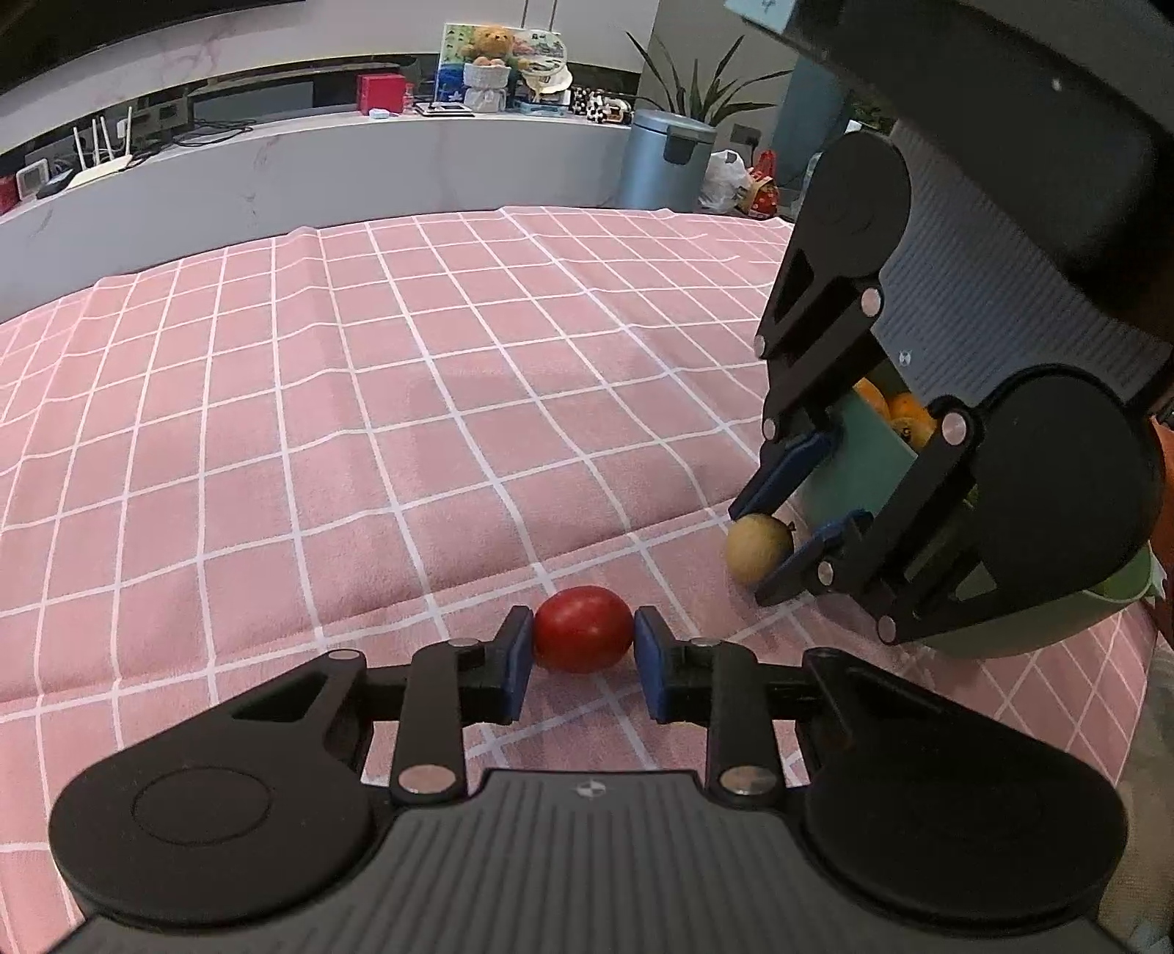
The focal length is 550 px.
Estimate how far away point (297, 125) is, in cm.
109.6
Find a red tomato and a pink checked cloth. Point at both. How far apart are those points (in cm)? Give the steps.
Red tomato: pixel (582, 638), depth ≈ 14.3 cm
Pink checked cloth: pixel (293, 439), depth ≈ 20.4 cm
Difference across the image ≈ 13.7 cm
Depth difference = 20.4 - 14.3 = 6.1 cm
Straight-line distance = sqrt(difference across the image^2 + depth difference^2) = sqrt(13.7^2 + 6.1^2) = 15.0 cm
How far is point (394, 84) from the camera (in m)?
1.188
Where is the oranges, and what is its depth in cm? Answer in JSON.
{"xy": [906, 410], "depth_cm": 24.6}
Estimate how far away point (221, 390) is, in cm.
21.7
